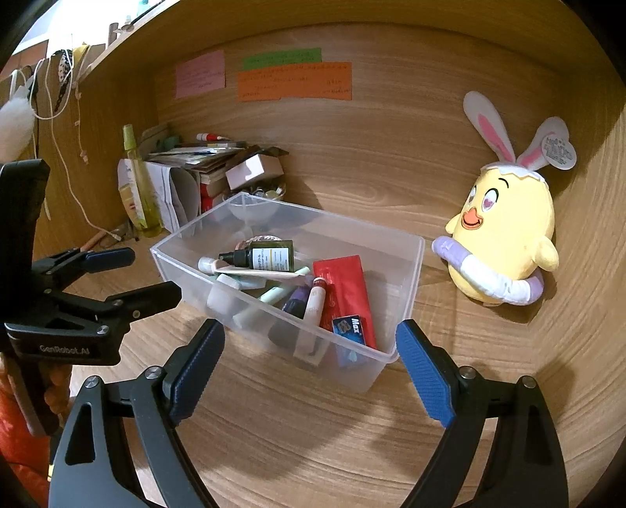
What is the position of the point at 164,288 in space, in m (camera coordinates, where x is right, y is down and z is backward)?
(-0.092, 0.018, -0.134)

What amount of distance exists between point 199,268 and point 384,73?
37.1 cm

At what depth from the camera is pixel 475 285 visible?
0.20 meters

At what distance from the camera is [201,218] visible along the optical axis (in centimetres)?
27.5

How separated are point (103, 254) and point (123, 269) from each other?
7.67 inches

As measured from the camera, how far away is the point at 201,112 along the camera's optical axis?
39.7 centimetres

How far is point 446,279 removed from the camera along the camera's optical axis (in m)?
0.30

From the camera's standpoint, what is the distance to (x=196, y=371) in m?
0.08

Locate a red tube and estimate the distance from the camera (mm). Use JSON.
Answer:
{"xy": [344, 297], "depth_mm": 245}

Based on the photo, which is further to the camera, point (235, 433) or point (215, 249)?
point (215, 249)

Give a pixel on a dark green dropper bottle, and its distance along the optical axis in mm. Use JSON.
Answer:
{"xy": [266, 254], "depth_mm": 275}

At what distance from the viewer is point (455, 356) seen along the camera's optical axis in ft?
0.67

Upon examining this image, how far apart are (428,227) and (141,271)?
468 mm

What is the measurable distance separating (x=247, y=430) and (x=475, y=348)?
0.793ft

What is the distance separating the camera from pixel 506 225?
184 millimetres

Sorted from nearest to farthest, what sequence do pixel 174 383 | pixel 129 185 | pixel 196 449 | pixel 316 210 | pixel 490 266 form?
pixel 174 383
pixel 196 449
pixel 490 266
pixel 316 210
pixel 129 185

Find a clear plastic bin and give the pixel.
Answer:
(411, 274)

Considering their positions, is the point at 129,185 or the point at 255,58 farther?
the point at 129,185

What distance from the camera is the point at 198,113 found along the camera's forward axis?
400 millimetres

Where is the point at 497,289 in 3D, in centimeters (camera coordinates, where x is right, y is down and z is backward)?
(18.4, 2.9, -18.2)
